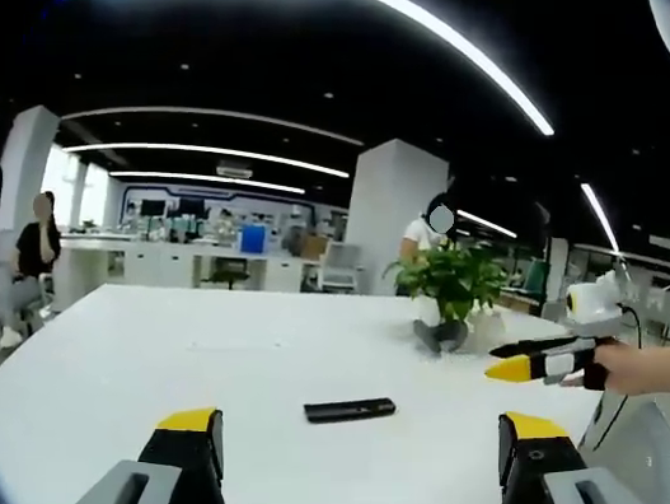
[request] Does point column 398, row 299 lie farther from the camera than point column 333, row 280?
[reply] No.
[request] The potted plant or point column 587, row 251: which one is farther away from the camera?
[reply] Point column 587, row 251 is the more distant one.
[request] Find the black remote control. Give the pixel, then the depth in mm.
[reply] column 348, row 409, 364 millimetres
[request] depth of point column 201, row 299
Measure in mm.
[reply] That's 889 millimetres.
